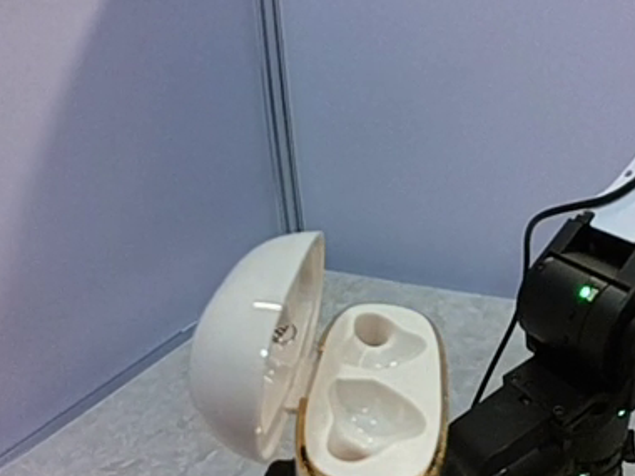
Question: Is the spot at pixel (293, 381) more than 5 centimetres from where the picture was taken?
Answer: Yes

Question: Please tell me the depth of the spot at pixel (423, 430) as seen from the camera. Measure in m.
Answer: 0.078 metres

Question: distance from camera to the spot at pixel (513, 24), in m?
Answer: 0.719 metres

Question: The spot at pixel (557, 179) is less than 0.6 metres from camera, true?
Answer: No

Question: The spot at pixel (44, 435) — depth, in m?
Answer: 0.616 metres

